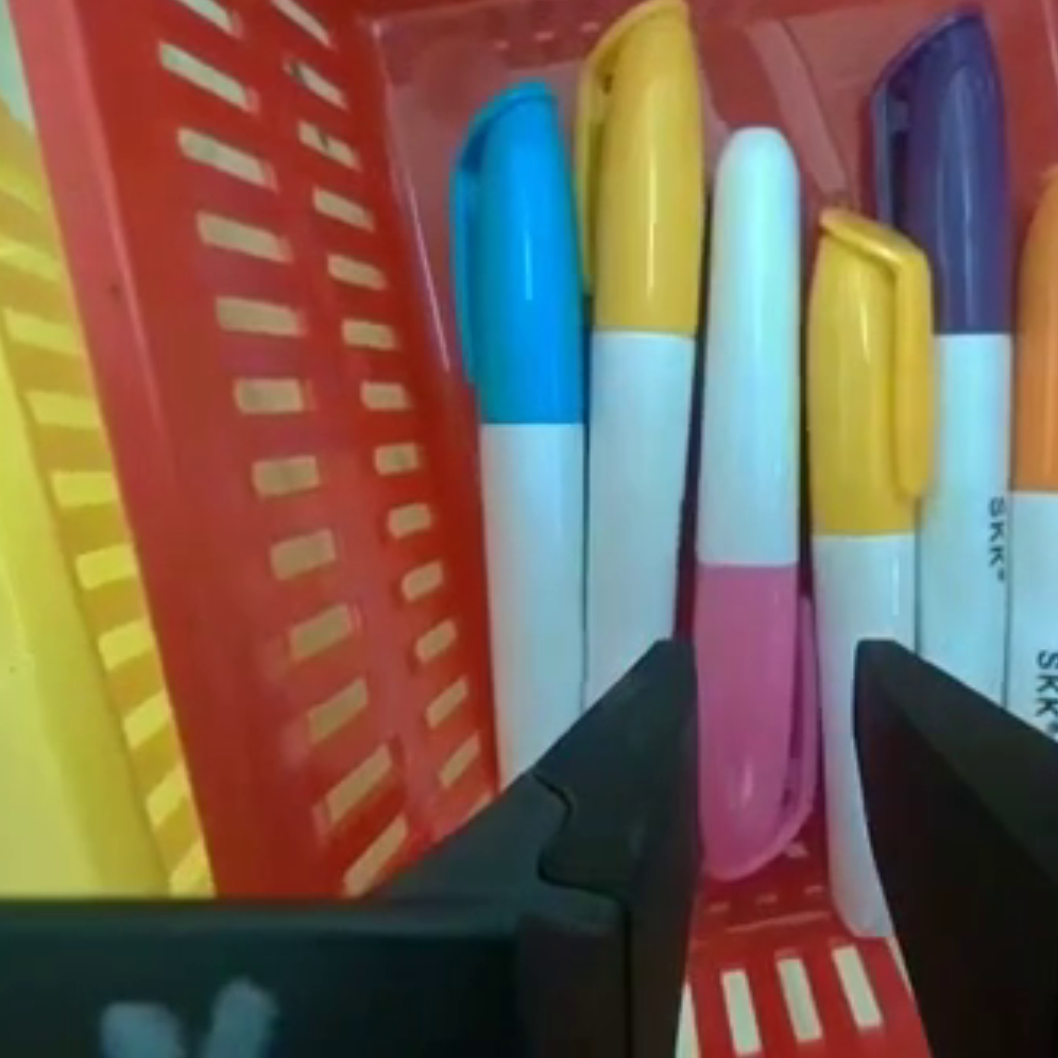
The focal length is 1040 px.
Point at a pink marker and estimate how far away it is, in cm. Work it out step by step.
Position in the image: (750, 492)
Edge pixels: (736, 132), (760, 868)
Size in pixels = sqrt((760 - 736)**2 + (868 - 132)**2) = 736 px
Actual size ~ 8.5 cm
Depth = focal length * actual size / size in pixels = 1040 * 8.5 / 736 = 12.0 cm
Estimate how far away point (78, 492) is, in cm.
7.7
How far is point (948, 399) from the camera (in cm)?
11.9
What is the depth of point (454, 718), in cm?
11.9
